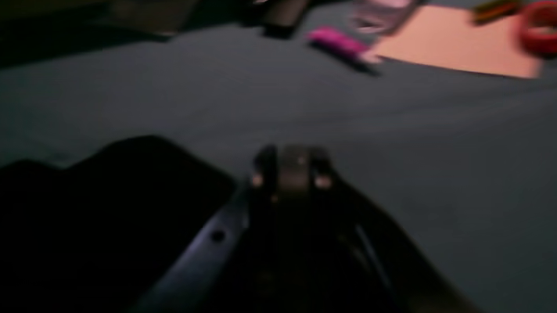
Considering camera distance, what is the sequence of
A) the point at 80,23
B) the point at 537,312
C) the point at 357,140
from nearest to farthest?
the point at 537,312 → the point at 357,140 → the point at 80,23

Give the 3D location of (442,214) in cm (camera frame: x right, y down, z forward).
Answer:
(11.1, 3.9, 28.1)

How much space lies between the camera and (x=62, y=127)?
397 millimetres

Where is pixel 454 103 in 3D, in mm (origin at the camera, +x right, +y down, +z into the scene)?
(138, -41, 330)

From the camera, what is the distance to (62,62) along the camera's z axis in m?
0.45

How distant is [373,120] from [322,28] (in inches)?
4.63

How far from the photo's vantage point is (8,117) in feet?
1.38

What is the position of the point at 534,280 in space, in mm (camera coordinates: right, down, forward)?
(156, 75, 247)

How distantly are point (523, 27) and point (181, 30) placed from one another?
0.31 m

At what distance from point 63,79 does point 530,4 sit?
0.44 meters

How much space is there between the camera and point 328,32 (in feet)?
1.28

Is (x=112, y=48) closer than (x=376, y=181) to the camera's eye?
No

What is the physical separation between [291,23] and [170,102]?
0.438 feet

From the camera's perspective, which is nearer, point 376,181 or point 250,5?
point 376,181

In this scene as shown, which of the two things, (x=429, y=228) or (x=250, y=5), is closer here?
(x=429, y=228)

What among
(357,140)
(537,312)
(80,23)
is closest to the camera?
(537,312)

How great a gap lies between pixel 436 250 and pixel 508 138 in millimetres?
105

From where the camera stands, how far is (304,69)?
381mm

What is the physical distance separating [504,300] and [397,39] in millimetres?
233

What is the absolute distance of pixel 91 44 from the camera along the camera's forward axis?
45.7 centimetres

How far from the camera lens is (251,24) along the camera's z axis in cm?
42.7

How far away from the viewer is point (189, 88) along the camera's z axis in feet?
1.29

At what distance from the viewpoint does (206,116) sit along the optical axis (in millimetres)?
371
